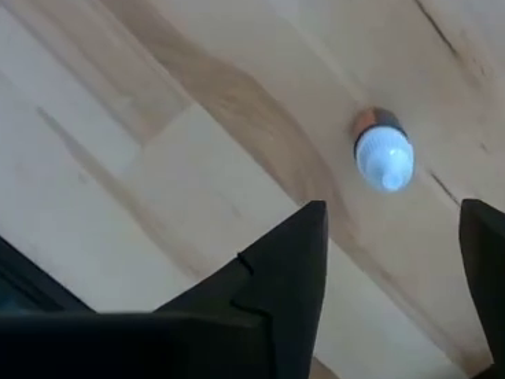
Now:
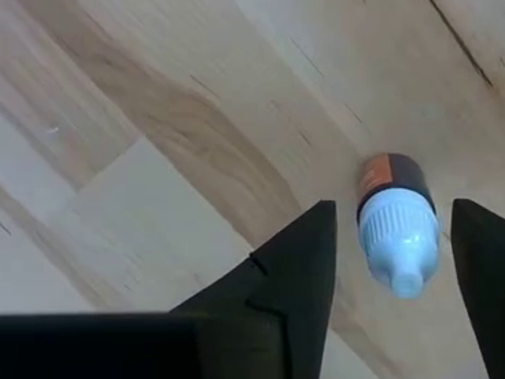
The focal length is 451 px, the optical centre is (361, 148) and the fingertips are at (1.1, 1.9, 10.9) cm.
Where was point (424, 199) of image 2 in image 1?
[402, 134]
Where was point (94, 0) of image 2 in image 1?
out of view
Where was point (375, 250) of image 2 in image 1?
[369, 164]
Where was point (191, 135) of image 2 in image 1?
[232, 99]
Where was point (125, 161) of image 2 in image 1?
[181, 121]
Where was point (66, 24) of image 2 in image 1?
[137, 16]
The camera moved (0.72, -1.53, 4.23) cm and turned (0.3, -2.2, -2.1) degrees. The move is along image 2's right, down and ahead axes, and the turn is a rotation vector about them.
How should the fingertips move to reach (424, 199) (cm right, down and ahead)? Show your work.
In image 1: (402, 134)
Lens distortion: small
Without the rotation = (402, 134) rotated by (-0.3, 2.2, 2.1) degrees = (420, 138)
Shift in y = 138 − 199 = -61 px
Pixels from centre = 138 − 148 = -10 px
Depth = (focal length × move down − pixels from centre × move ahead) / shift = (451 × (-1.53) − (-10) × 4.23) / (-61) = (-690.03 − (-42.3)) / (-61) = -647.73 / (-61) = 10.6 cm
Right of the camera = (x − centre x) × depth / focal length = (424 − 361) × 10.6 / 451 = 1.5 cm
Down from the camera = (y − centre y) × depth / focal length = (199 − 148) × 10.6 / 451 = 1.2 cm
From the fingertips = (right, down, depth) − fingertips = (1.5, 1.2, 10.6) − (1.1, 1.9, 10.9) = (0.4, -0.7, -0.3) cm
Is that point where the fingertips would close? yes
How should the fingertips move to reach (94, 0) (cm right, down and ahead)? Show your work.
In image 1: out of view, so can't triangulate
Depth ≈ 11.7 cm
Right of the camera = (x − centre x) × depth / focal length = (94 − 361) × 11.7 / 451 = -6.9 cm
Down from the camera = (y − centre y) × depth / focal length = (0 − 148) × 11.7 / 451 = -3.8 cm
From the fingertips = (right, down, depth) − fingertips = (-6.9, -3.8, 11.7) − (1.1, 1.9, 10.9) = (-8.0, -5.7, 0.8) cm
Is that point where the fingertips would close? no
